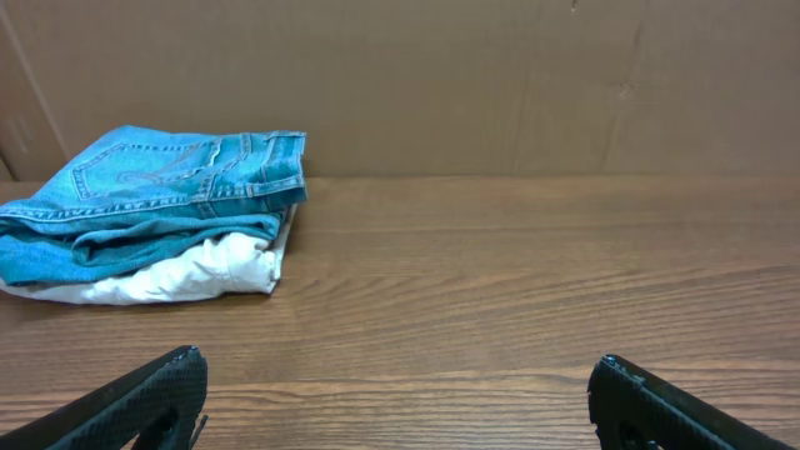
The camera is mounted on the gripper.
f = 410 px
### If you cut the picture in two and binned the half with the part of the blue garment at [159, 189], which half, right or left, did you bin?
Left.

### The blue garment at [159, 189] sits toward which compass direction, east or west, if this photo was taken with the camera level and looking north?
West.

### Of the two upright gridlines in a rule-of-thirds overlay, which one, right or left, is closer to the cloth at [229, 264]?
Left.

